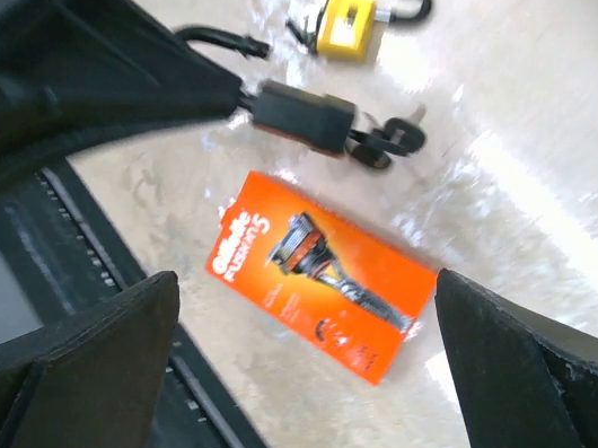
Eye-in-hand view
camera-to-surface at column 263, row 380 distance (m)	0.40
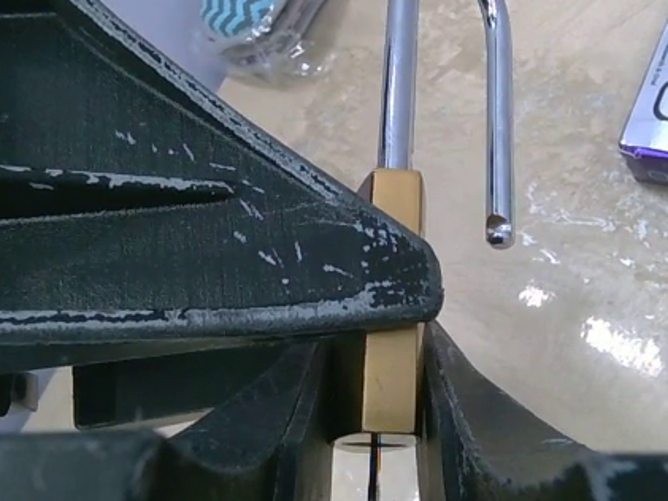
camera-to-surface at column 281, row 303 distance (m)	0.09
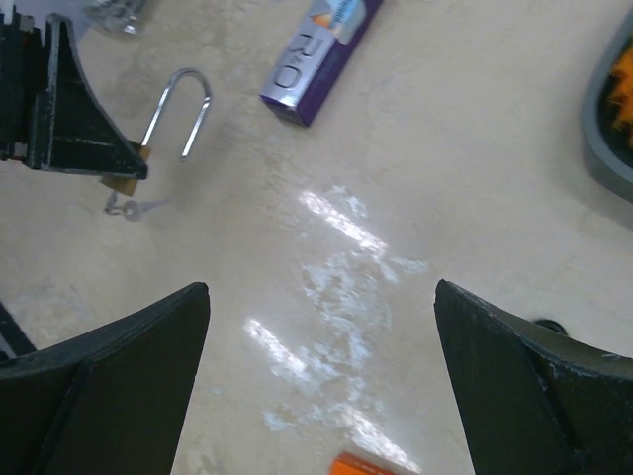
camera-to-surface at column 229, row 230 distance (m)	0.41
